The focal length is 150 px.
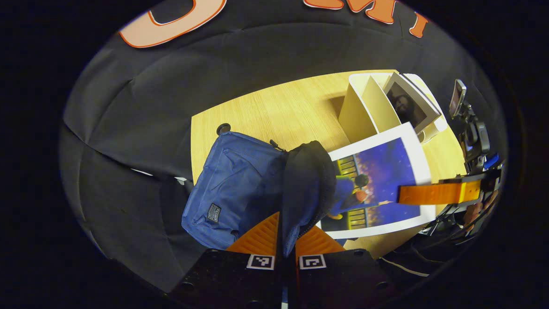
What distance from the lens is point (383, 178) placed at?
162 millimetres

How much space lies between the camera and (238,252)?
6.8 centimetres

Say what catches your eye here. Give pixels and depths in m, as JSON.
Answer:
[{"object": "wooden table", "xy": [272, 109], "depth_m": 0.505}, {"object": "blue schoolbag", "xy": [235, 188], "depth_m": 0.322}, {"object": "bookshelf", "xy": [361, 109], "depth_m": 0.254}]

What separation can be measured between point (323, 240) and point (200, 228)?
29.7 centimetres

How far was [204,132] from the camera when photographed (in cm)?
51.2

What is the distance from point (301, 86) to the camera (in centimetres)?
53.0

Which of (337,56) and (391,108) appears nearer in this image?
(391,108)

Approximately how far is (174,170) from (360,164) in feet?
2.577

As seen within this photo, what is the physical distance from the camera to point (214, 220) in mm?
288

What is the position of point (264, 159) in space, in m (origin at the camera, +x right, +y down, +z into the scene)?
(-0.023, 0.013, 0.337)

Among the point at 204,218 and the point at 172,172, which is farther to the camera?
the point at 172,172

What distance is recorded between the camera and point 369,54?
1.231 ft

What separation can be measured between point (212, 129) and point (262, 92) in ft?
0.837

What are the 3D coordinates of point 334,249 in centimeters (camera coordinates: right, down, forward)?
(3.9, 7.3, 7.5)

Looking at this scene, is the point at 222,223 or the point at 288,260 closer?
the point at 288,260

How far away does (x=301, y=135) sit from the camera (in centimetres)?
45.0

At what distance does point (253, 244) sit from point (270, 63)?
1.727 ft

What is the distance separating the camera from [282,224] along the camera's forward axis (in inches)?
4.48
